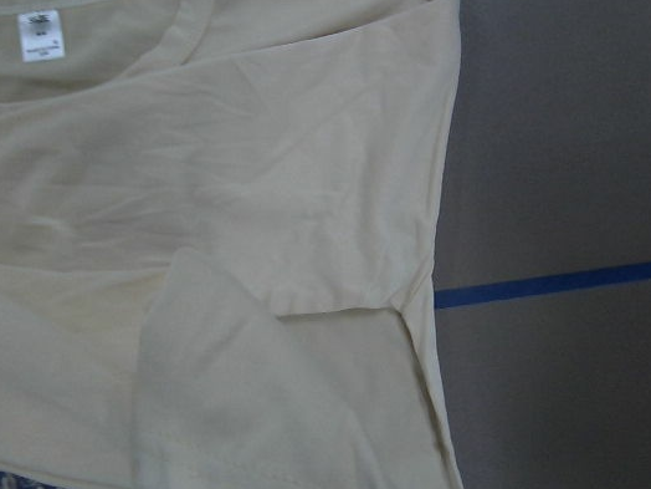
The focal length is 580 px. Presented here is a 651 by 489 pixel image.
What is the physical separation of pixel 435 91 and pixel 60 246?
7.77 inches

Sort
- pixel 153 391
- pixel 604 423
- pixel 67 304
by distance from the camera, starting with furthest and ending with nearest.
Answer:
pixel 604 423 > pixel 67 304 > pixel 153 391

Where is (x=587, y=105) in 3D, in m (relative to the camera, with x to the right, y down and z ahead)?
(0.137, -0.073, 0.298)

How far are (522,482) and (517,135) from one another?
179 mm

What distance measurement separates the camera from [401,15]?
29.2cm

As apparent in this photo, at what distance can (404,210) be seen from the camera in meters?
0.291

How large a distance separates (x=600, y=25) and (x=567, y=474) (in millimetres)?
235

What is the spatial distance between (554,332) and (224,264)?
0.172 meters

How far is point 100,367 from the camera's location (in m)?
0.241

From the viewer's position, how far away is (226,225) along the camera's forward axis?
0.930ft

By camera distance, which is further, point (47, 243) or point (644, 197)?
point (644, 197)

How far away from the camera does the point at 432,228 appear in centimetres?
29.1

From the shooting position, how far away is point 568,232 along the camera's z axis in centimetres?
29.6

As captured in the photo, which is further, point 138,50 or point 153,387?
point 138,50

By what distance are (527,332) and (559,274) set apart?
0.114 feet

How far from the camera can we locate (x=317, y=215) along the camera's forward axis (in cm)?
28.6

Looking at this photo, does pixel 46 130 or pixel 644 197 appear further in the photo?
pixel 644 197

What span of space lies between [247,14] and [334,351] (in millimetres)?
171

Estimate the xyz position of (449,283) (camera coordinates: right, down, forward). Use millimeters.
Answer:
(63, 20, 291)

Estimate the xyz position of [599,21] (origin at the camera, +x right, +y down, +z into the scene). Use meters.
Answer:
(0.144, -0.117, 0.300)

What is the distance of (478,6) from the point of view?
295 millimetres

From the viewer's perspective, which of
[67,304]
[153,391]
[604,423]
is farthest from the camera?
[604,423]

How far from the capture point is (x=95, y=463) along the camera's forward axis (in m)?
0.234
